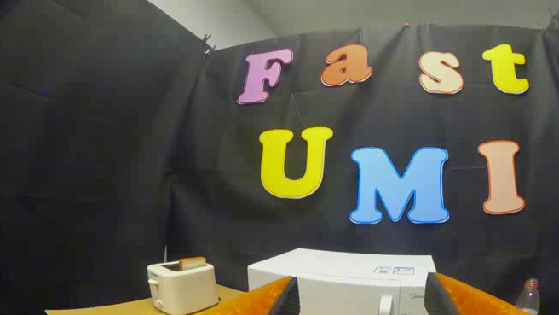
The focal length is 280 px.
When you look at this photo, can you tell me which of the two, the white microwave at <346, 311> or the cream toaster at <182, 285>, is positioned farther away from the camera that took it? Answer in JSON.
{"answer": "cream toaster"}
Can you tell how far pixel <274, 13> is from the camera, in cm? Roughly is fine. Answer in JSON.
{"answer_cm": 253}
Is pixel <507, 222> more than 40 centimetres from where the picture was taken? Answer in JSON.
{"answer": true}
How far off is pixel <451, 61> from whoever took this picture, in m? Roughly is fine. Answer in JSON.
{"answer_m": 0.92}
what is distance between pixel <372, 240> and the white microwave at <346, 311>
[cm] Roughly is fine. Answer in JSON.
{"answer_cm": 44}
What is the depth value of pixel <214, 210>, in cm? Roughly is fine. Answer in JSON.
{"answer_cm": 115}
